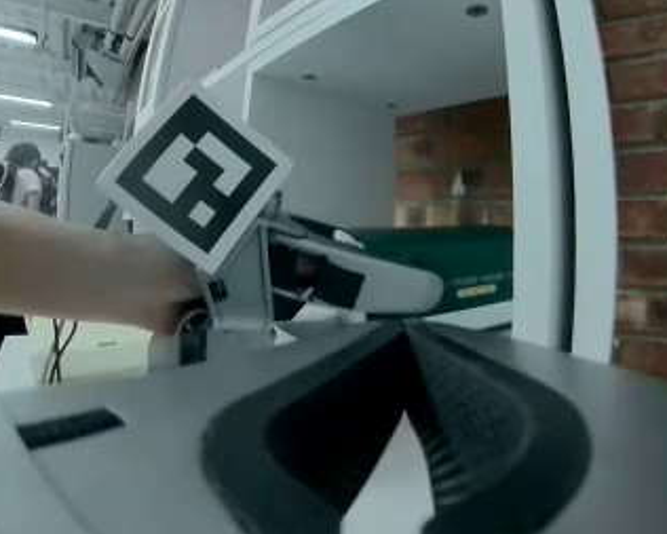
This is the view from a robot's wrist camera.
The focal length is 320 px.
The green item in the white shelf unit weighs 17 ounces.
For this image, is the camera closer to the point at (x=634, y=336) or not, when compared with the point at (x=429, y=159)? Return a boolean.

True

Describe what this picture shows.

A gripper's dark fingers are in the foreground, with an arm and a device bearing a black-and-white square marker beyond them, near a white shelf holding a green object against a brick wall.

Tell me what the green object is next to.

A red brick wall

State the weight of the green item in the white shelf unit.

17 ounces

For my depth test, please say which of the point at (x=376, y=119) and the point at (x=241, y=226) is the farther object.

The point at (x=376, y=119)

Could you check which is nearer to the camera, the green pack at (x=454, y=252) or the point at (x=452, y=410)?

The point at (x=452, y=410)

How distant is the point at (x=402, y=39) from the green pack at (x=454, y=252)?

6.5 in

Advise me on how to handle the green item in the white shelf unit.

Grip it gently but firmly and draw it straight out, keeping clear of the white frame.

